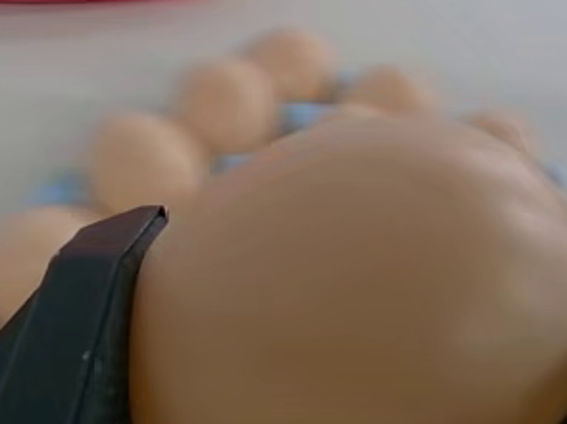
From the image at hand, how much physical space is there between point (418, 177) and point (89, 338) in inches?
1.38

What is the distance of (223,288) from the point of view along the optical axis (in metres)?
0.074

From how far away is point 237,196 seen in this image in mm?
81

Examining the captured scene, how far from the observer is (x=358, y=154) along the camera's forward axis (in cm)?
8.0

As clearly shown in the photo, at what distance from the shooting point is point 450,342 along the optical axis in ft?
0.227

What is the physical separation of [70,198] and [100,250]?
0.642ft

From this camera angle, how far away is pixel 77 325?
0.071m

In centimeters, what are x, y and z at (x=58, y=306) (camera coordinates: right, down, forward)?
(-2.2, 0.9, 7.4)

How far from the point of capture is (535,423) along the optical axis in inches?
2.87

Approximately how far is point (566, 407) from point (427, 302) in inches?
0.73

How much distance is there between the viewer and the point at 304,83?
0.319m

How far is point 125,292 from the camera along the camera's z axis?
0.078 meters

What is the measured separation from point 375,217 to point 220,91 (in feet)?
0.720

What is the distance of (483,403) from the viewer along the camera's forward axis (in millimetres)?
70

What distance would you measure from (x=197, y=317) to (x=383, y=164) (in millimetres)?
24

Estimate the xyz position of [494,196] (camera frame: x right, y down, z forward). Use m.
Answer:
(0.021, -0.002, 0.075)

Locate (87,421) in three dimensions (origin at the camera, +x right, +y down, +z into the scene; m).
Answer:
(-0.016, 0.017, 0.063)
